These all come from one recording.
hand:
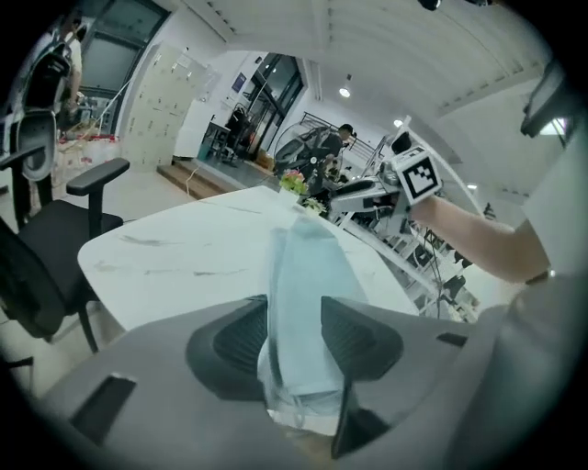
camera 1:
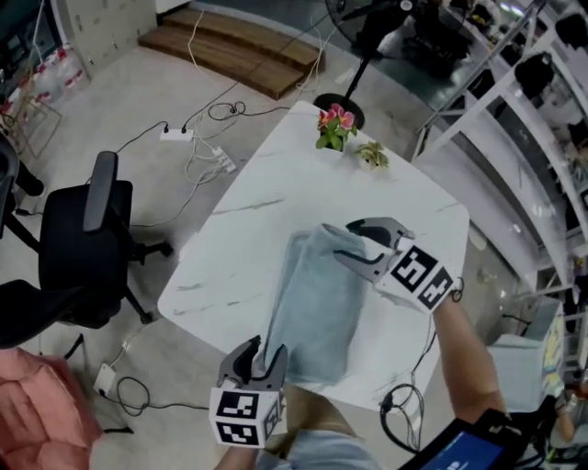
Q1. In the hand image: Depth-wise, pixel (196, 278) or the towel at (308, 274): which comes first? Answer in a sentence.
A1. That would be pixel (196, 278).

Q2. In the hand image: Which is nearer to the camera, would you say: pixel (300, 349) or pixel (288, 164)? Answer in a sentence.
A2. That would be pixel (300, 349).

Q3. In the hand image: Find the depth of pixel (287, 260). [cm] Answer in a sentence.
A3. I'd estimate 25.6 cm.

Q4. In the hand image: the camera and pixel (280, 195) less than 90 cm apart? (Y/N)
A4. Y

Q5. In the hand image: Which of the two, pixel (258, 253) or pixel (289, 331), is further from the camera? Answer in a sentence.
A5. Pixel (258, 253) is farther.

